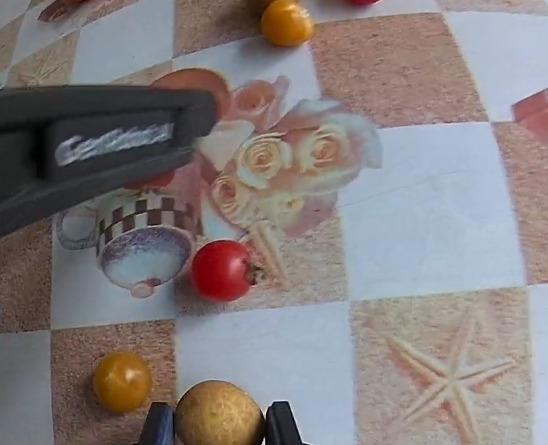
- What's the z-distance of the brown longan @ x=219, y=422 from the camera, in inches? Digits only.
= 4.0
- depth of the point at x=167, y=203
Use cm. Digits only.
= 16.5
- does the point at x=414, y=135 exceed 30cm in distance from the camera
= No.
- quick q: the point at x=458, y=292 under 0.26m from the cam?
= Yes.
